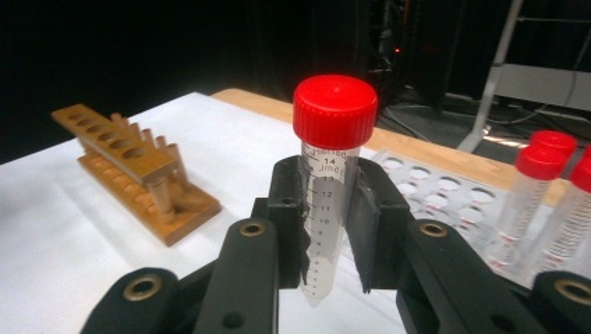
width of the red cap located at (335, 99) (mm):
16
